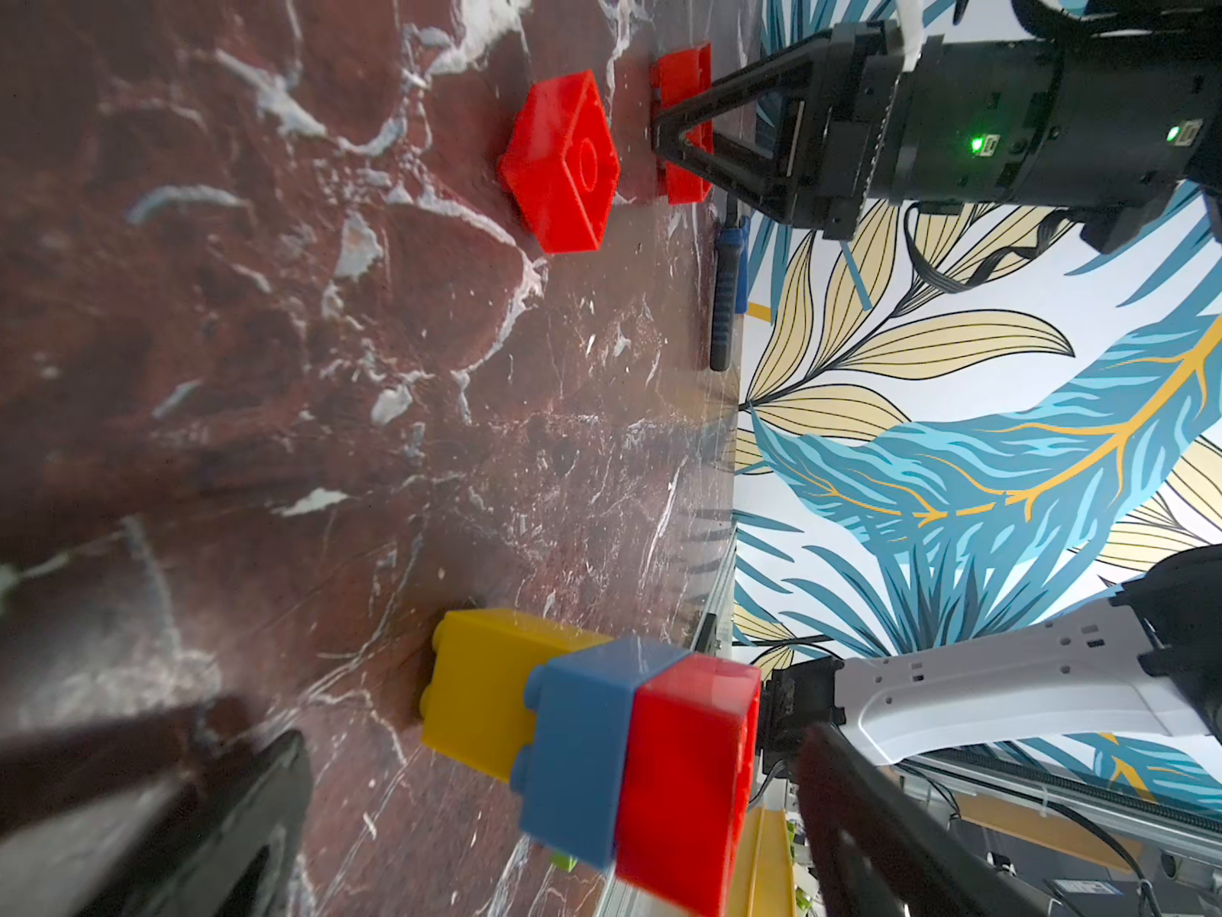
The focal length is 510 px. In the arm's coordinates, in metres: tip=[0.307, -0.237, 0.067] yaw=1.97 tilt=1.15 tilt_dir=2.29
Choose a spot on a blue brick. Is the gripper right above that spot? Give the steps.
Blue brick: at (583, 685)
Going straight down, the gripper lands at: (352, 676)
Gap right in the picture: about 0.009 m
Gap up in the picture: about 0.007 m
Picture right, in the arm's axes = (cos(yaw), sin(yaw)) = (cos(1.97), sin(1.97)) = (-0.389, 0.921)
Picture up, in the arm's axes = (-sin(yaw), cos(yaw)) = (-0.921, -0.389)
Move = gap right * picture right + gap up * picture up = 0.009 * (-0.389, 0.921) + 0.007 * (-0.921, -0.389) = (-0.010, 0.006) m
Target = tip + move = (0.307, -0.237) + (-0.010, 0.006) = (0.297, -0.231) m
Length of the move = sqrt((-0.010)^2 + 0.006^2) = 0.012 m
Lined up (within 0.02 m)? 0.012 < 0.02, so yes
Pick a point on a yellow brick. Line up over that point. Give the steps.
Yellow brick: at (492, 644)
Going straight down, the gripper lands at: (352, 676)
Gap right in the picture: about 0.027 m
Gap up in the picture: about -0.001 m
Picture right, in the arm's axes = (cos(yaw), sin(yaw)) = (cos(1.97), sin(1.97)) = (-0.389, 0.921)
Picture up, in the arm's axes = (-sin(yaw), cos(yaw)) = (-0.921, -0.389)
Move = gap right * picture right + gap up * picture up = 0.027 * (-0.389, 0.921) + (-0.001) * (-0.921, -0.389) = (-0.010, 0.025) m
Target = tip + move = (0.307, -0.237) + (-0.010, 0.025) = (0.297, -0.212) m
Length of the move = sqrt((-0.010)^2 + 0.025^2) = 0.027 m
Lined up already (within 0.02 m)? 0.027 >= 0.02, so no
